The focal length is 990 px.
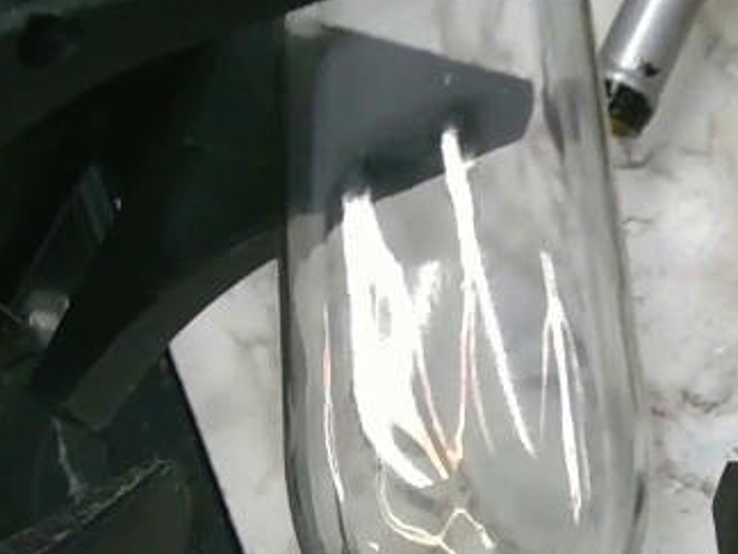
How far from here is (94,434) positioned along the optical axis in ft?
1.543

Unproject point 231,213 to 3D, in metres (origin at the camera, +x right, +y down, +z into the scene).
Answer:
(-0.028, -0.013, 0.215)

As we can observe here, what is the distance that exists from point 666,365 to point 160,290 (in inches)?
9.21

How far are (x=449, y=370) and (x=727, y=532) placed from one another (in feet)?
0.152

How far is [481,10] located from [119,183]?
0.322 feet

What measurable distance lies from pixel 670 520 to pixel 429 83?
0.882 ft

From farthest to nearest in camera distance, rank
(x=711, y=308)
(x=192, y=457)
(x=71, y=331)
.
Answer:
(x=192, y=457), (x=711, y=308), (x=71, y=331)

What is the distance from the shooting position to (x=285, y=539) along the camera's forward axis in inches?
16.77

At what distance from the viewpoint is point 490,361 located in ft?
0.454

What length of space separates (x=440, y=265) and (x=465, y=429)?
0.079 ft

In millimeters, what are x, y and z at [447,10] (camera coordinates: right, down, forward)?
(13, -42, 158)

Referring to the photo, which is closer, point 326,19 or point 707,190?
point 326,19

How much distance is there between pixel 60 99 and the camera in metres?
0.155

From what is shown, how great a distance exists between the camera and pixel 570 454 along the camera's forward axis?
0.135 meters

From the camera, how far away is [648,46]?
349 millimetres

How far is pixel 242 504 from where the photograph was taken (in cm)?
43.6

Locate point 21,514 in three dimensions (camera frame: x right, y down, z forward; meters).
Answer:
(-0.160, 0.111, 0.474)

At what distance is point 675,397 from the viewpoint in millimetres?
376

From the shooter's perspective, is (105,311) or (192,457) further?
(192,457)

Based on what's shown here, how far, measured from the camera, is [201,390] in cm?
45.5

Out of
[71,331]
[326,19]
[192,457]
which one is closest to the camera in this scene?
[326,19]

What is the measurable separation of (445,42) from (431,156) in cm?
2.0
